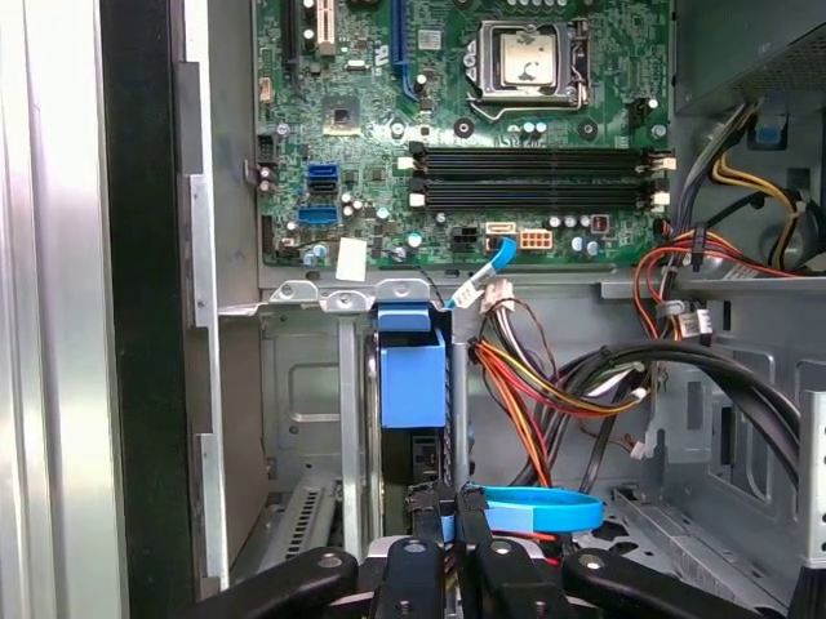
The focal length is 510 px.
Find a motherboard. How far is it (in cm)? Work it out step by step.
Location: (434, 129)
Edge pixels: (257, 134), (667, 134)
Span in pixels = 667 − 257 = 410 px
Real span ≈ 24.5 cm
Distance from the camera = focal length × real span ÷ span in pixels = 510 × 24.5 ÷ 410 = 30.5 cm
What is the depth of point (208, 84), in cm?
14.9
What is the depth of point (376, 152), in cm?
30.0
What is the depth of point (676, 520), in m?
0.300
